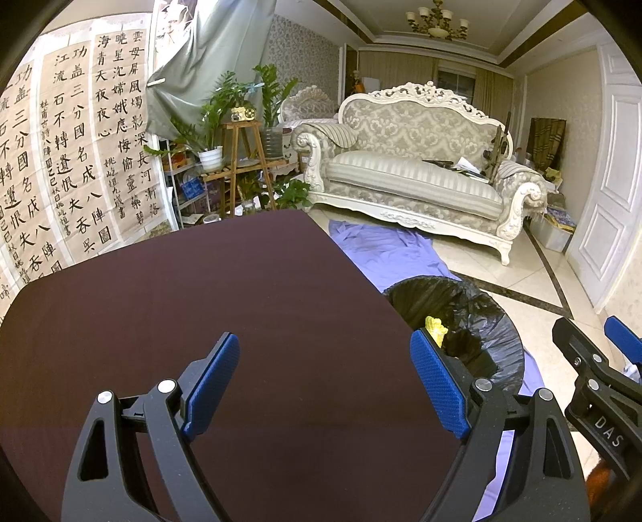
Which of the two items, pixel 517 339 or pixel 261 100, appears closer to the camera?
pixel 517 339

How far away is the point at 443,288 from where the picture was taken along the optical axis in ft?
1.395

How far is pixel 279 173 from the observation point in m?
2.608

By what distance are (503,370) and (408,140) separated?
2052 mm

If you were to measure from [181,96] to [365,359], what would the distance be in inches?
60.64

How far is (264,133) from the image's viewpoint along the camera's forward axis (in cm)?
131.2

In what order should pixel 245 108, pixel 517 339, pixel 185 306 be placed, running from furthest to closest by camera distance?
pixel 245 108, pixel 517 339, pixel 185 306

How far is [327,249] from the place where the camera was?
1.191ft

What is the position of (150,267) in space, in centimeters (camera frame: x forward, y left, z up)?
(31.5, 27.1, 0.5)

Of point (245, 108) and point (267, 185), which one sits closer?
point (245, 108)

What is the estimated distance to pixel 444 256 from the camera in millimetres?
1487

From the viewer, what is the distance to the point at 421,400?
0.180m

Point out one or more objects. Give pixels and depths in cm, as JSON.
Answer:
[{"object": "bin", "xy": [482, 317], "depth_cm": 38.8}, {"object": "table", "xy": [201, 301], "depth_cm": 26.7}]

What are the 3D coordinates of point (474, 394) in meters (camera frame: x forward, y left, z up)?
(0.066, -0.052, -0.043)

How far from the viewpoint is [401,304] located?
42.7 centimetres

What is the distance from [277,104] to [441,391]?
1653 millimetres

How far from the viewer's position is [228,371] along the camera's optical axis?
0.097 metres

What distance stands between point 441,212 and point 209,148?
1.530 metres
